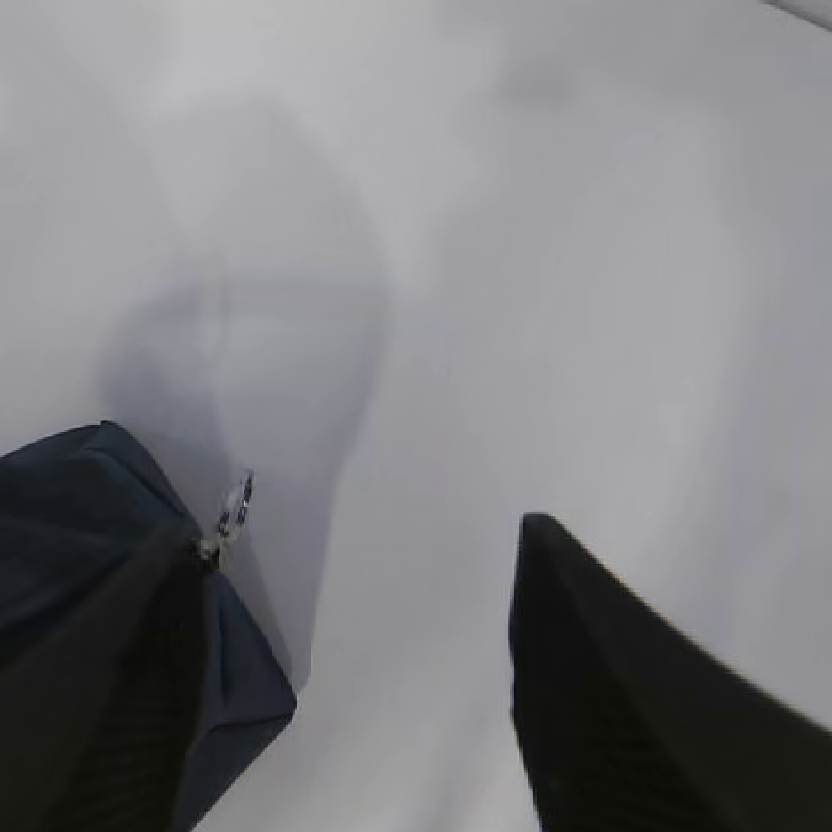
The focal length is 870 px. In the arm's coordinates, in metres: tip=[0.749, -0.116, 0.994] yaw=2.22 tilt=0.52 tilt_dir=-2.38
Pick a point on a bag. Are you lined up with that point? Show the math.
Bag: pixel (29, 667)
Spot straight below the gripper: (378, 508)
Offset right in the image: about -0.029 m
Offset up in the image: about -0.003 m
Image right, in the arm's axes = (cos(yaw), sin(yaw)) = (cos(2.22), sin(2.22)) = (-0.605, 0.797)
Image up, in the arm's axes = (-sin(yaw), cos(yaw)) = (-0.797, -0.605)
Move = offset right * image right + offset up * image up = -0.029 * (-0.605, 0.797) + (-0.003) * (-0.797, -0.605) = (0.020, -0.021) m
Target = tip + move = (0.749, -0.116) + (0.020, -0.021) = (0.769, -0.137) m
Length of the move = sqrt(0.020^2 + (-0.021)^2) = 0.029 m
Lined up (within 0.02 m)? 0.029 >= 0.02, so no
